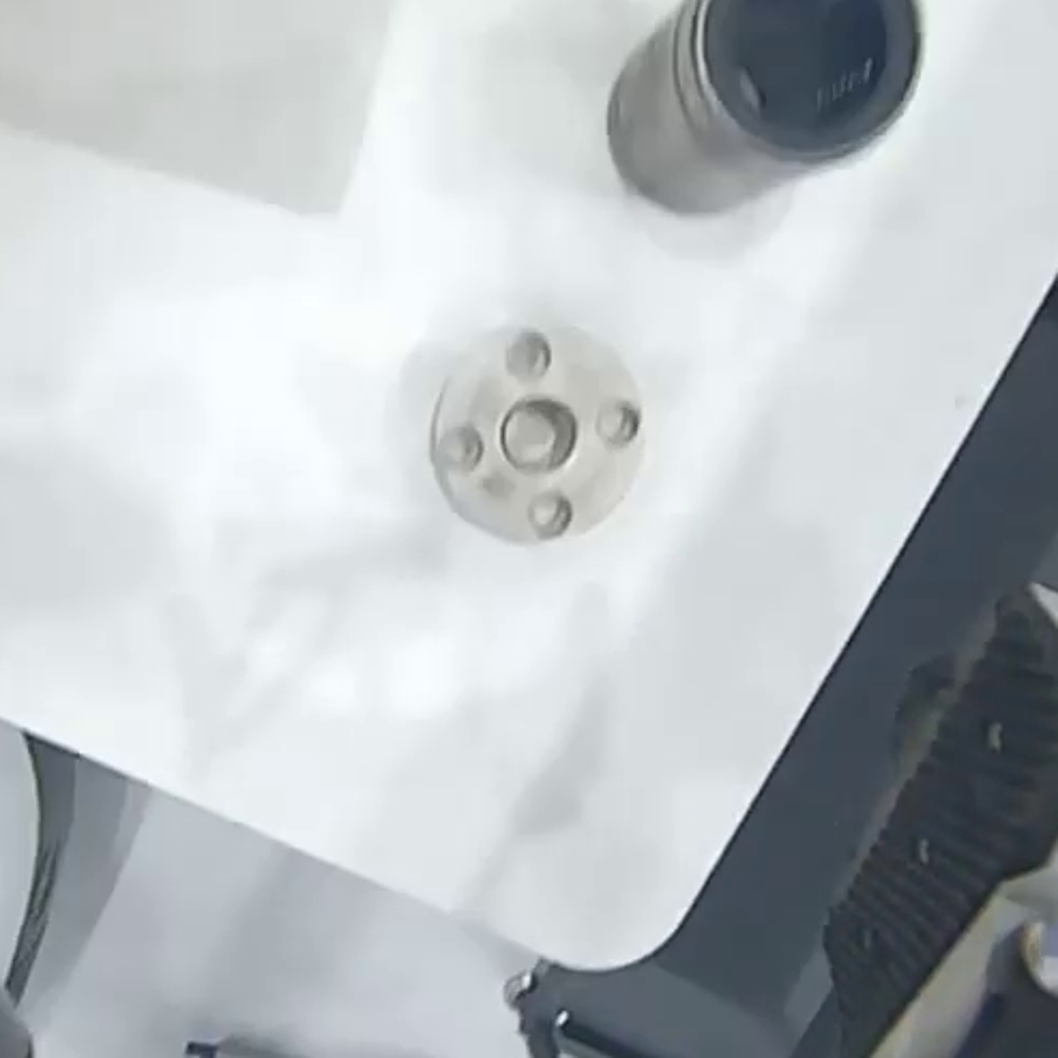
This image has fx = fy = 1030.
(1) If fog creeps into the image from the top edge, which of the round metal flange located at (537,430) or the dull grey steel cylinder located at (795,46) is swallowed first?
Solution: The dull grey steel cylinder
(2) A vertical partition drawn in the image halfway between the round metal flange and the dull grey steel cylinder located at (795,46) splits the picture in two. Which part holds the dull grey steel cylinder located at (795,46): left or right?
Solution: Right
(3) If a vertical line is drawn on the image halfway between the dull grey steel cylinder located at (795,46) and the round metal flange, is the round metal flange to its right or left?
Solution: Left
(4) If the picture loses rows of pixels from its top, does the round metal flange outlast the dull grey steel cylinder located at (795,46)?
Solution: Yes
